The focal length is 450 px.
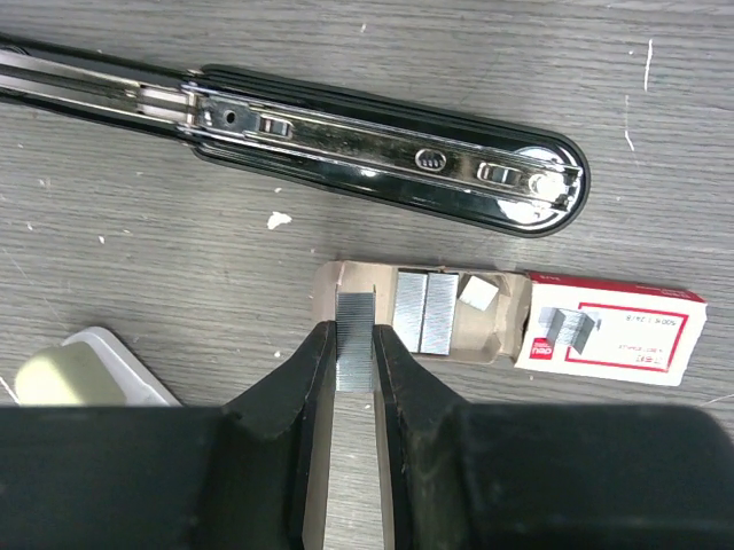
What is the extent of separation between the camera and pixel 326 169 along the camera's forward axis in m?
0.17

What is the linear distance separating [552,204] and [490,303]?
50 millimetres

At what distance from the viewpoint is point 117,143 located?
7.50 inches

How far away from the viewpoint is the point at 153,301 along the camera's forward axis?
0.21 metres

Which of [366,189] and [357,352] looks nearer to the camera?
[357,352]

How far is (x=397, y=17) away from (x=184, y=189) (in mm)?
110

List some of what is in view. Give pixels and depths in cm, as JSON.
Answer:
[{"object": "staple strip", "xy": [356, 316], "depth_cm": 14.7}, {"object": "opened box", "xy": [614, 327], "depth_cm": 18.2}, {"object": "stapler", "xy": [379, 143], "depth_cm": 15.3}, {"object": "bench", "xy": [138, 229], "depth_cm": 20.0}]

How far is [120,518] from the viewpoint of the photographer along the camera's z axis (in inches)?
1.15

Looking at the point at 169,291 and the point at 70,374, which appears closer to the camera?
the point at 70,374

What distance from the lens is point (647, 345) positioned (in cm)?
18.3

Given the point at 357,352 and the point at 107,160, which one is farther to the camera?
the point at 107,160

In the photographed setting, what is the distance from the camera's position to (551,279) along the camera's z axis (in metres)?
0.18

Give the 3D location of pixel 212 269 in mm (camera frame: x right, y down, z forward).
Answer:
(-66, -5, 202)

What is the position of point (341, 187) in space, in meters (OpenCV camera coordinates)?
(-0.008, -0.037, 0.179)

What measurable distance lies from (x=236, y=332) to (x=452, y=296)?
10.0 cm

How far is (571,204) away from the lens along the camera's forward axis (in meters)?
0.17

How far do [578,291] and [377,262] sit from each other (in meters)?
0.08

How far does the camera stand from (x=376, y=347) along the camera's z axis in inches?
4.70
